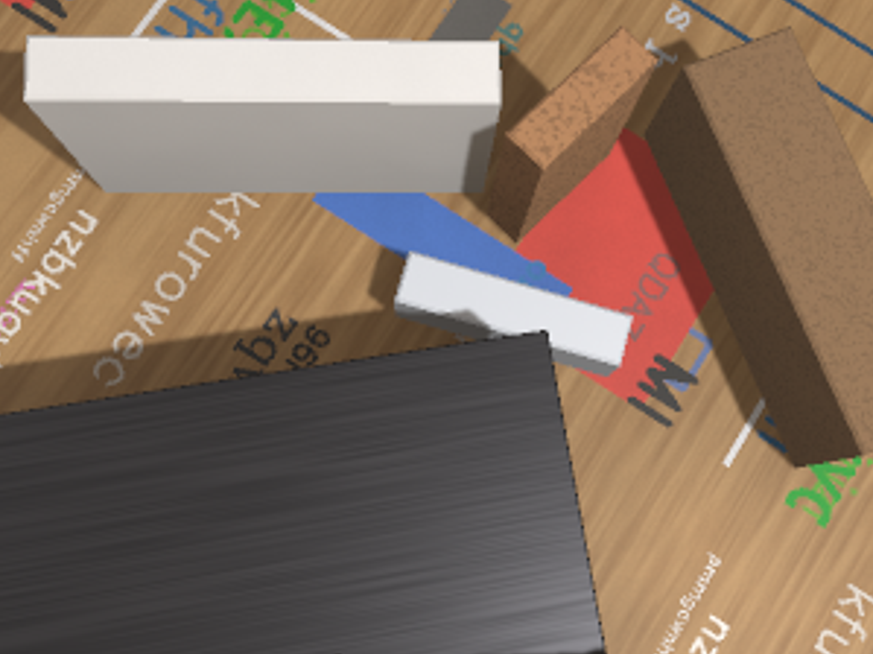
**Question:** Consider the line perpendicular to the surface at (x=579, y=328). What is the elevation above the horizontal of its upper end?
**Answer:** 90 degrees

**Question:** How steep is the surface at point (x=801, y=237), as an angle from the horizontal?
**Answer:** 0 degrees

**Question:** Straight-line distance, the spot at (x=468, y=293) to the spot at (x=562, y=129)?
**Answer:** 4.7cm

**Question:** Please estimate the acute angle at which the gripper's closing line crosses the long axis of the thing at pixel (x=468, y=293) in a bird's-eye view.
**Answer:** 15 degrees

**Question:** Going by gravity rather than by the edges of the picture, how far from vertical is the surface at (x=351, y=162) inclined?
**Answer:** 0 degrees

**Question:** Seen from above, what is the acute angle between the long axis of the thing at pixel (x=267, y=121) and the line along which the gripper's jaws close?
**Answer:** 2 degrees

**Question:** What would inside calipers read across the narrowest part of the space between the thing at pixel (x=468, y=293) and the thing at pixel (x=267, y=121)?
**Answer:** 2.0cm

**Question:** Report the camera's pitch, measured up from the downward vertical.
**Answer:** 12 degrees

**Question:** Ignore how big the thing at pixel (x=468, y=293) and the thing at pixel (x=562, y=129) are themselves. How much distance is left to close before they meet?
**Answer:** 1.4cm

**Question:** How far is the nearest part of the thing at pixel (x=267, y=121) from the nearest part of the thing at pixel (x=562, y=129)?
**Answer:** 0.5cm

